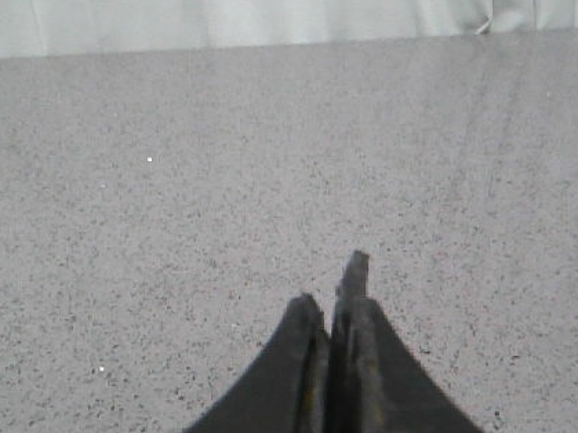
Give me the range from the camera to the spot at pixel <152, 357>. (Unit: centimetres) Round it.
37 centimeters.

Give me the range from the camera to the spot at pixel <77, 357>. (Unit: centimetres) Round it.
38 centimeters.

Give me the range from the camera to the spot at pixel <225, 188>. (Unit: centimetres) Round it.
52 centimeters.

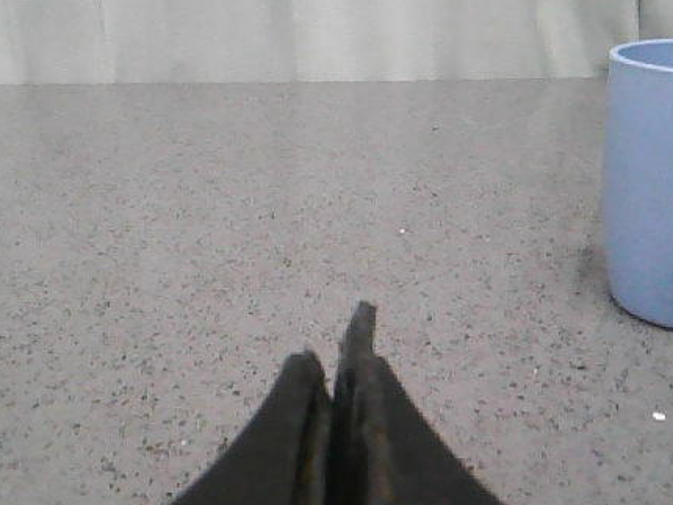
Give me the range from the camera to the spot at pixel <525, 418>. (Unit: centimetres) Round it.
26 centimeters.

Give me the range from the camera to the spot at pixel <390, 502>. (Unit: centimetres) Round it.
7 centimeters.

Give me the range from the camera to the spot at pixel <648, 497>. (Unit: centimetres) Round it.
23 centimeters.

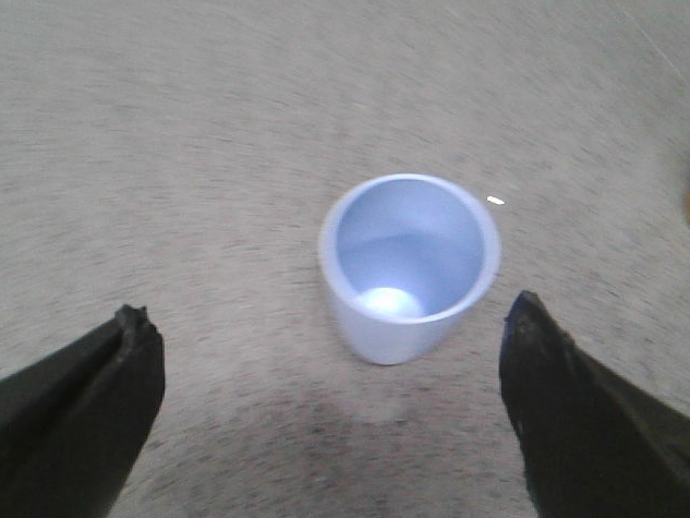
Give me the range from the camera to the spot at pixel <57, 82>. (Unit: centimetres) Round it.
43 centimeters.

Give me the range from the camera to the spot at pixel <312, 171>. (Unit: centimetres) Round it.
39 centimeters.

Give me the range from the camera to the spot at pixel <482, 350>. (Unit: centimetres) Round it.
33 centimeters.

